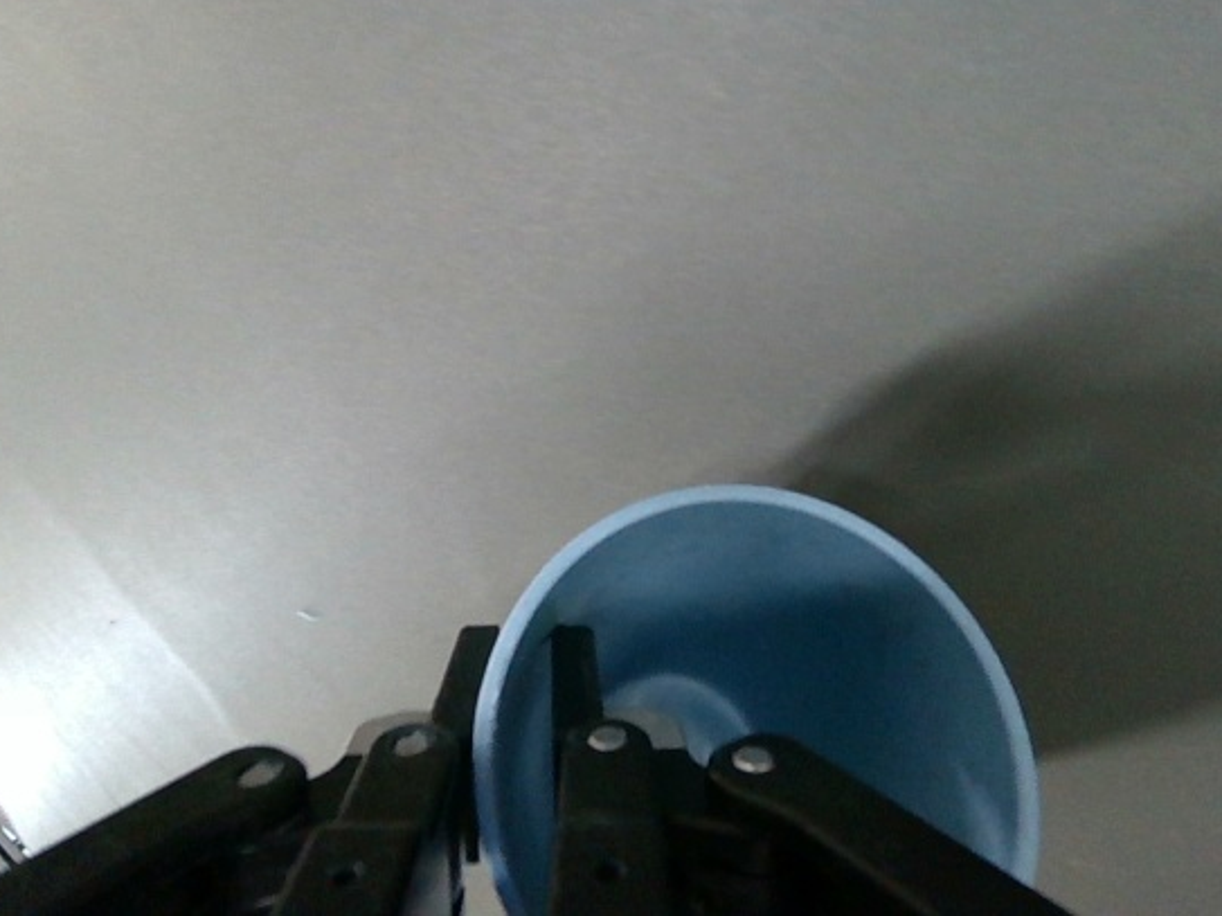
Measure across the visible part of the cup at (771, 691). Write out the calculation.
Real size ≈ 8.3 cm
Opposite edges: (479, 710), (1007, 676)
Size in the image = √((1007 − 479)² + (710 − 676)²) = 529 px
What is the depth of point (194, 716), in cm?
44.8
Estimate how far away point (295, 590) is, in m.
0.322
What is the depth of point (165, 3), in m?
0.214
